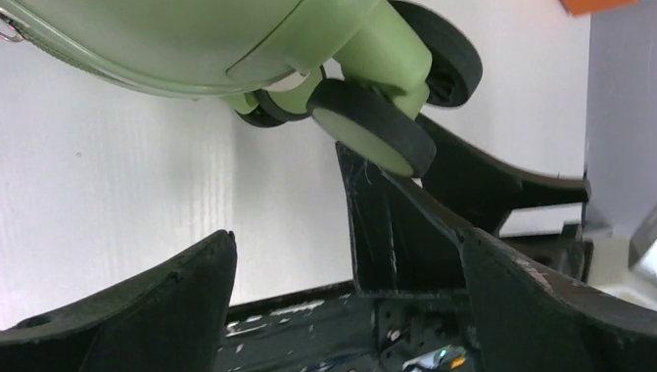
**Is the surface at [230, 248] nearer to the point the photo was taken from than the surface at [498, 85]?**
Yes.

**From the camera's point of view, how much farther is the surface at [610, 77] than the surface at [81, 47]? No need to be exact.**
0.40 metres.

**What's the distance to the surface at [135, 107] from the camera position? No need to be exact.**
0.29 metres.

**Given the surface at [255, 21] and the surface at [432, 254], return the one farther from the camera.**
The surface at [432, 254].

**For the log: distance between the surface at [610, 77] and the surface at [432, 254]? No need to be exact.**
0.51 metres.

